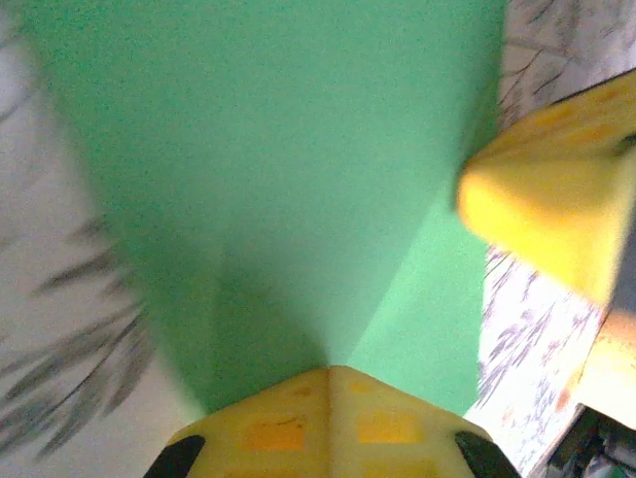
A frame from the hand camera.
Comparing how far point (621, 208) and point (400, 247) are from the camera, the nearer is point (621, 208).
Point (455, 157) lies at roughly 10cm from the camera.
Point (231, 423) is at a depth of 7cm.
